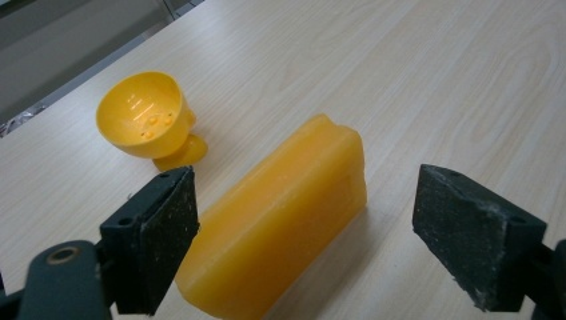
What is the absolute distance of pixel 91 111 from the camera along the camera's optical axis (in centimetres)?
37.0

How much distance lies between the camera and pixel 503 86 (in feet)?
0.75

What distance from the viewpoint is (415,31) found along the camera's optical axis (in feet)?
1.01

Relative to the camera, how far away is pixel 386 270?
0.16 m

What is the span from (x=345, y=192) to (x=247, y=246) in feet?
0.20

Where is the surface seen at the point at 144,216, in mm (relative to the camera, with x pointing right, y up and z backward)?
(-32, -13, -68)

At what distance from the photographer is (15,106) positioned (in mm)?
591

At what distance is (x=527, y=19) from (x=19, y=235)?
1.662 ft

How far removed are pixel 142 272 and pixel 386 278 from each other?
0.441 feet

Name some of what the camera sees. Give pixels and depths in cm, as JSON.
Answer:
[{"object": "orange rectangular block", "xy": [280, 212], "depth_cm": 13.3}]

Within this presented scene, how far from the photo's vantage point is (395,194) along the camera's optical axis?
0.622 feet

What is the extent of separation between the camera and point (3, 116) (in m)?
0.59

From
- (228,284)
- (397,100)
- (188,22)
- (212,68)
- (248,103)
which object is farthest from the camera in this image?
(188,22)

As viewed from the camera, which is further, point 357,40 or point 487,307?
point 357,40

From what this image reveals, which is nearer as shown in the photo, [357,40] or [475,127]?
[475,127]

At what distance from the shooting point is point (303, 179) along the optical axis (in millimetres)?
138

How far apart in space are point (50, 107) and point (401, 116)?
0.46 meters

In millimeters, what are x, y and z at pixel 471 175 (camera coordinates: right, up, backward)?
(121, -10, -185)
